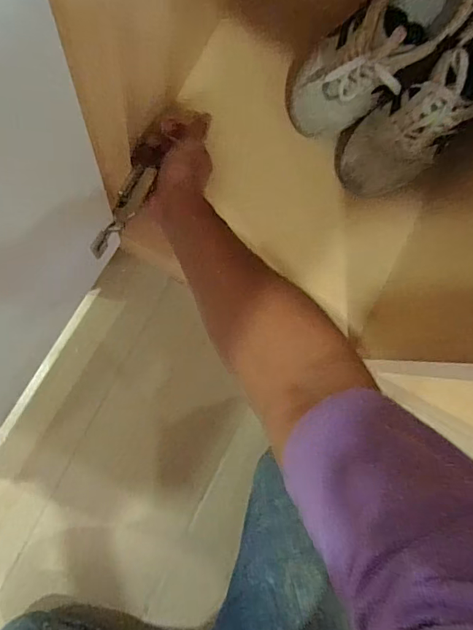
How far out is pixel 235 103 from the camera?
24.15 inches

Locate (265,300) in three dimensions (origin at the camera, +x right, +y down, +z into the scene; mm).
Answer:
(24, -12, 395)

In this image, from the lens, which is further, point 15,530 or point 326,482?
point 15,530

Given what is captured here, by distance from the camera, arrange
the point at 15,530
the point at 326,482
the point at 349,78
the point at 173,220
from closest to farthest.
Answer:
the point at 326,482, the point at 173,220, the point at 349,78, the point at 15,530

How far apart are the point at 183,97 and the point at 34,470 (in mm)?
564

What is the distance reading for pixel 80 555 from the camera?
2.094ft

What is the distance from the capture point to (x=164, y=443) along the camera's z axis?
672 mm

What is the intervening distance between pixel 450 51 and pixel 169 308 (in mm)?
460

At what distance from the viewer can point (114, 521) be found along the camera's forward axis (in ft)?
2.131

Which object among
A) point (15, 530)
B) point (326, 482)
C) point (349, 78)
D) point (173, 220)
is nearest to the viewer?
point (326, 482)

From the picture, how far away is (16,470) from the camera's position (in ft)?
2.057

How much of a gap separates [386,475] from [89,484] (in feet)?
1.722

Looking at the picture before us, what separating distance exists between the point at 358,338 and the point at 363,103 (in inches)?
11.84

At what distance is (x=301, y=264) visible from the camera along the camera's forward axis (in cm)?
63.0

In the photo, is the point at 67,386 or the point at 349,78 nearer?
the point at 349,78

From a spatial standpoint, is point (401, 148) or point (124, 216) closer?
point (124, 216)

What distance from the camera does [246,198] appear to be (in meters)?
0.621

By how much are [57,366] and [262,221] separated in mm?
367

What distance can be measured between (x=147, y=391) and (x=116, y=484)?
5.62 inches

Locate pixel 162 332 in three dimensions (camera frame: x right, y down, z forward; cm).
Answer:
(-11.3, 2.7, 67.8)

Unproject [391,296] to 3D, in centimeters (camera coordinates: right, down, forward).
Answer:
(19.8, -2.4, 60.9)

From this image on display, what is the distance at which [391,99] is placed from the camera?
1.867 feet

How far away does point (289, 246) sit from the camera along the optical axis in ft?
2.067
